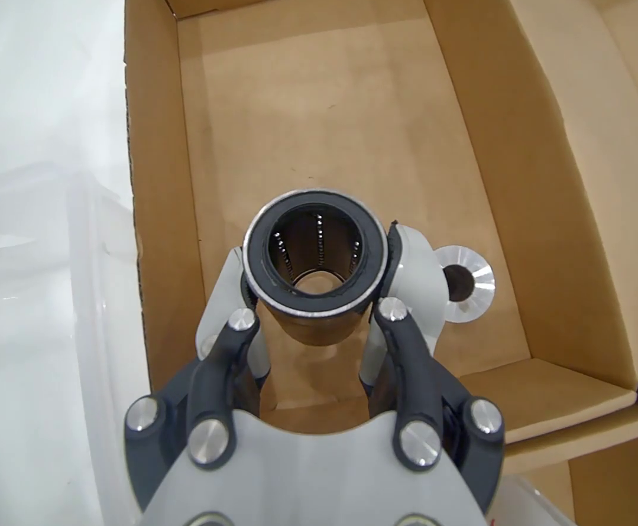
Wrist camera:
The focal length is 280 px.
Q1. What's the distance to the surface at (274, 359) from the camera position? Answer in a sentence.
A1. The distance between the lens and the surface at (274, 359) is 185 millimetres.

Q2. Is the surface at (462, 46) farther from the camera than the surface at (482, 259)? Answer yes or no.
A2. Yes.

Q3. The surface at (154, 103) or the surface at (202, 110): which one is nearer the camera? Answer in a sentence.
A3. Of the surface at (154, 103) and the surface at (202, 110), the shallower in depth is the surface at (154, 103).

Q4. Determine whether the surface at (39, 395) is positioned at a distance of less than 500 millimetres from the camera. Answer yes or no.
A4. Yes.

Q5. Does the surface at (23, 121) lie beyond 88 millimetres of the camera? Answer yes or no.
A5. Yes.

